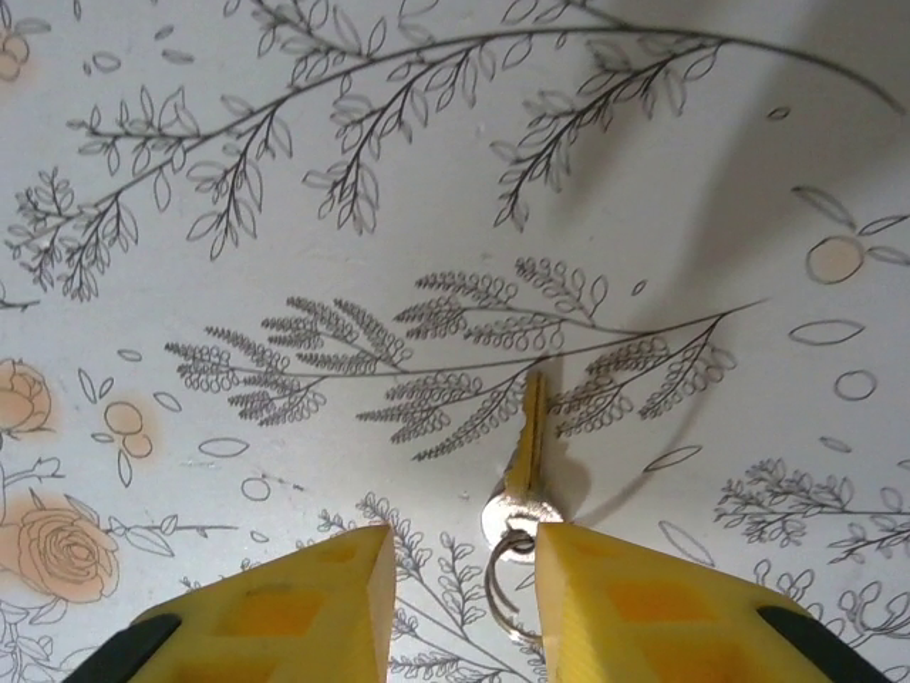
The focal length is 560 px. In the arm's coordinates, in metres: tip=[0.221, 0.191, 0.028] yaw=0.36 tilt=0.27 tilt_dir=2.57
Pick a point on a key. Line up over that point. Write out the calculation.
Key: at (516, 505)
Spot straight below the gripper: (480, 499)
Error right in the picture ≈ 0.007 m
Error up in the picture ≈ -0.001 m
Picture right, in the arm's axes = (cos(yaw), sin(yaw)) = (cos(0.36), sin(0.36)) = (0.936, 0.352)
Picture up, in the arm's axes = (-sin(yaw), cos(yaw)) = (-0.352, 0.936)
Move = error right · picture right + error up · picture up = 0.007 · (0.936, 0.352) + (-0.001) · (-0.352, 0.936) = (0.007, 0.002) m
New position = tip + move = (0.221, 0.191) + (0.007, 0.002) = (0.228, 0.193) m
Distance to move = √(0.007² + 0.002²) = 0.007 m
Lined up to begin with (within 0.02 m)? 0.007 < 0.02, so yes
